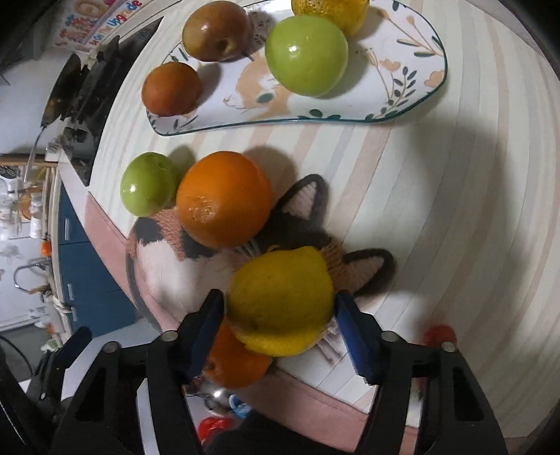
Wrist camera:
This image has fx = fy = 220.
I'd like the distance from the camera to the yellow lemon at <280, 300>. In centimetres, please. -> 9.7 centimetres
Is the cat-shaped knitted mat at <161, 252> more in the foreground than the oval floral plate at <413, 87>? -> no
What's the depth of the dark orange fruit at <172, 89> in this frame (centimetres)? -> 12.7 centimetres
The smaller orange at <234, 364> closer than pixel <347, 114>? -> no
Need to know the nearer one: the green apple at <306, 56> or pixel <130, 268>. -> the green apple at <306, 56>
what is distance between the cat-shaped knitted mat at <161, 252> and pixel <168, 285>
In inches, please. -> 1.4 inches
